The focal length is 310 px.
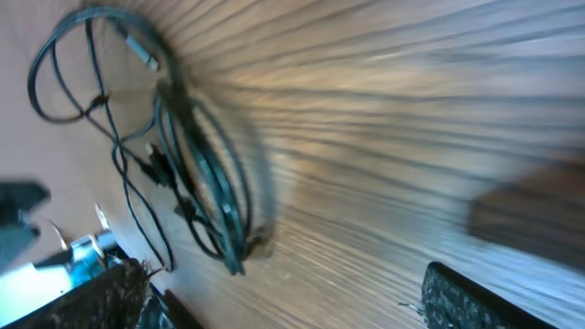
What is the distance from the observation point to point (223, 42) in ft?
0.51

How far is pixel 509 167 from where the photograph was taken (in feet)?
0.28

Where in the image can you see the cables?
(199,175)

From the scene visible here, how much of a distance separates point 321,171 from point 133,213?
0.46 meters

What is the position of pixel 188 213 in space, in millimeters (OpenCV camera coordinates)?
(-96, 45, 279)

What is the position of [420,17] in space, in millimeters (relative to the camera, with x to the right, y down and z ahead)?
(37, -42, 87)

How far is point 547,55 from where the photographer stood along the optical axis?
71mm

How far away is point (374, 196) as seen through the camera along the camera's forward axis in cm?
12.4

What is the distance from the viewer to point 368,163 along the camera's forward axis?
4.71 inches

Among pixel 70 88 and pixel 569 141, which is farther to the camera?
pixel 70 88

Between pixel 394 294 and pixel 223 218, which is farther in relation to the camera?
pixel 223 218

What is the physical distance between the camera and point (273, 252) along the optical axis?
0.20 metres

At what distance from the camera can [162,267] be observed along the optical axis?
50.0 cm

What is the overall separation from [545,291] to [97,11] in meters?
0.34

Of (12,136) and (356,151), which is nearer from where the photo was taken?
(356,151)

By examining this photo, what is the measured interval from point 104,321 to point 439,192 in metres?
0.10

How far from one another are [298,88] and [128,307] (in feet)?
0.33

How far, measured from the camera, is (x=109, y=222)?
804 millimetres
